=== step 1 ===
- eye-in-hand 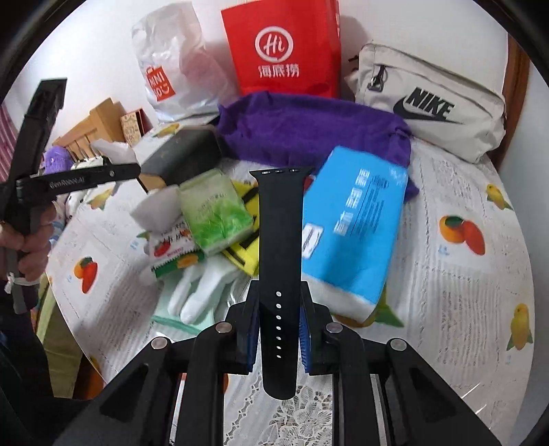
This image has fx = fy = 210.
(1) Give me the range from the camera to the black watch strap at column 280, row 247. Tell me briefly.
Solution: Depth: 9.4 cm.
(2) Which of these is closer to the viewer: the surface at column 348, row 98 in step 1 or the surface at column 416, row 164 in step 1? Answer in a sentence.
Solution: The surface at column 416, row 164 in step 1 is nearer the lens.
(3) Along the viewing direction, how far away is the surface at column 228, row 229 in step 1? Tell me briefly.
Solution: Roughly 18.6 cm from the viewpoint.
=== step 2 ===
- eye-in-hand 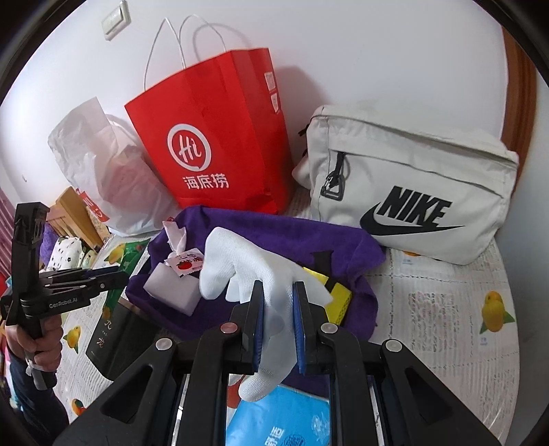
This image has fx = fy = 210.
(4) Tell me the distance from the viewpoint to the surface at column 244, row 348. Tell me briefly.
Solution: Looks like 6.7 cm.
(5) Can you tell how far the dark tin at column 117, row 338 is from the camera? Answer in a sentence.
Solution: I'd say 19.1 cm.
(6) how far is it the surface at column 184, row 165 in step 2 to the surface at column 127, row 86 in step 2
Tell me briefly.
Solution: Best guess: 31.0 cm.
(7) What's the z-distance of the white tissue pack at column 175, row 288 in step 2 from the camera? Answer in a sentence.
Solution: The white tissue pack at column 175, row 288 in step 2 sits about 25.8 cm away.
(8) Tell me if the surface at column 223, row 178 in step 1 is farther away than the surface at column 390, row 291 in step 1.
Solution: Yes
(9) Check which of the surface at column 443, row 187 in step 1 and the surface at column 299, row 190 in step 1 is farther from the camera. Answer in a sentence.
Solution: It would be the surface at column 443, row 187 in step 1.
